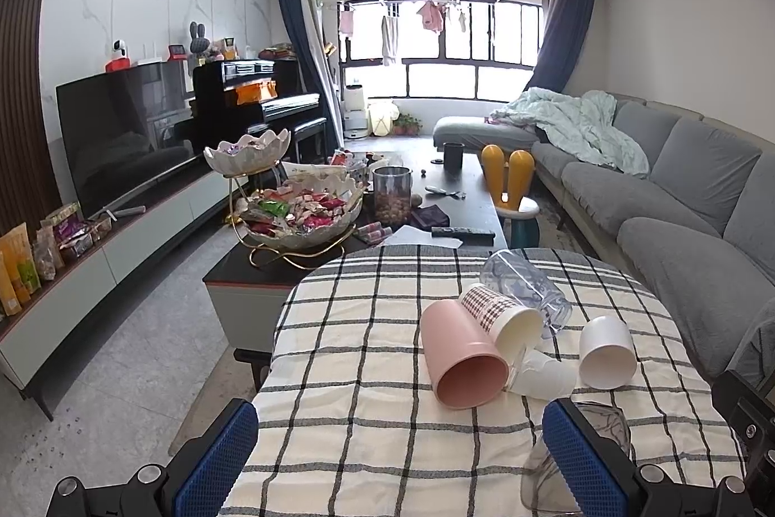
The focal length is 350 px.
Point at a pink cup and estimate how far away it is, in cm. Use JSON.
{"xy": [467, 372], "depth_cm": 34.6}
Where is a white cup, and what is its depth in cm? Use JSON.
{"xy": [608, 364], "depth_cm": 31.9}
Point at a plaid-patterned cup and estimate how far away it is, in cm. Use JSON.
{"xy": [515, 326], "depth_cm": 34.7}
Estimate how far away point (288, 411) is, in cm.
32.9
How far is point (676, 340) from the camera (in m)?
0.387
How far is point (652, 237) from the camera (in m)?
0.874
